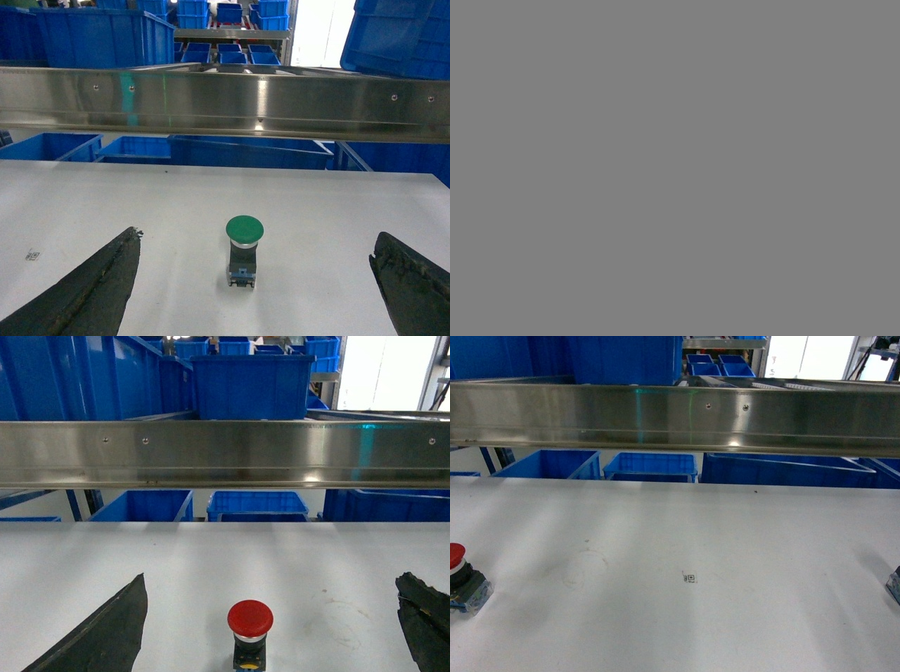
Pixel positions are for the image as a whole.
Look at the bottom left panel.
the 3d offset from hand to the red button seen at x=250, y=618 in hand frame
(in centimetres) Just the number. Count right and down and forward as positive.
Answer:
[0, 13, 11]
